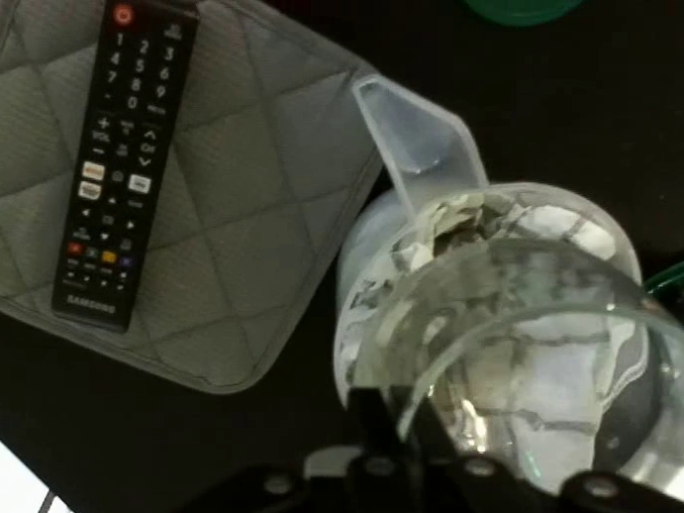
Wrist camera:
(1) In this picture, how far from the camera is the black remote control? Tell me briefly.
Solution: 34.5 centimeters.
